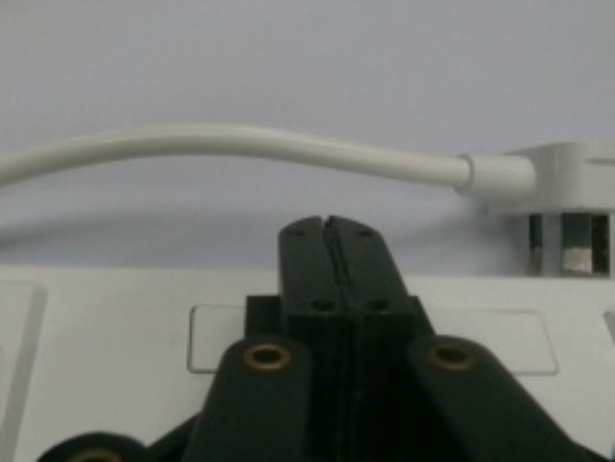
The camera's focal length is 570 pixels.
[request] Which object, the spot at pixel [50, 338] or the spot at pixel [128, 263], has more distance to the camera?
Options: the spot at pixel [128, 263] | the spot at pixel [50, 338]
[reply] the spot at pixel [128, 263]
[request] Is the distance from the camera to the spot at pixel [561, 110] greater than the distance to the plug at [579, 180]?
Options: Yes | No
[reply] Yes
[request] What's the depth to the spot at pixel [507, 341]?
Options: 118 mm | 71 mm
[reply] 118 mm
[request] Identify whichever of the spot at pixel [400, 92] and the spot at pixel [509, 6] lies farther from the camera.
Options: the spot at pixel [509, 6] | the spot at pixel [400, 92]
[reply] the spot at pixel [509, 6]
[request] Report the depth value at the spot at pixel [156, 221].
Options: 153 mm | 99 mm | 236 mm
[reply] 153 mm
